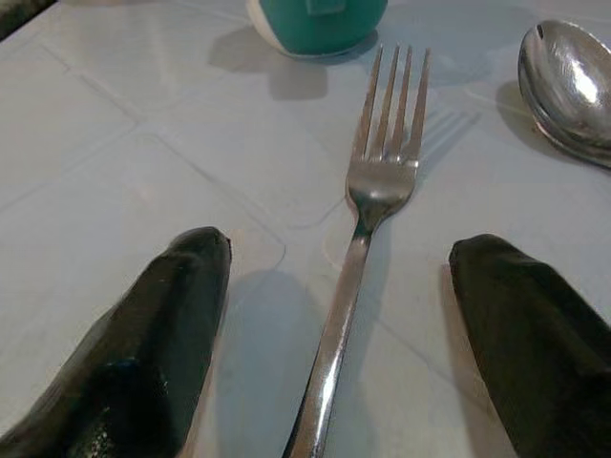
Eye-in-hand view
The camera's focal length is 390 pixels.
Operator: What's the straight distance from the surface at [172, 31] over to the surface at [579, 76] (centimeters)?
Robot: 22.4 centimeters
Operator: Straight-line distance, the surface at [586, 159] to the surface at [499, 24] (centimeters)?
Robot: 11.6 centimeters
Operator: Who's closer to the camera, the surface at [440, 336] or the surface at [499, 24]?
Robot: the surface at [440, 336]
Operator: Let me know the depth of the surface at [242, 78]. I need it in centimeters.
Robot: 19.2 centimeters
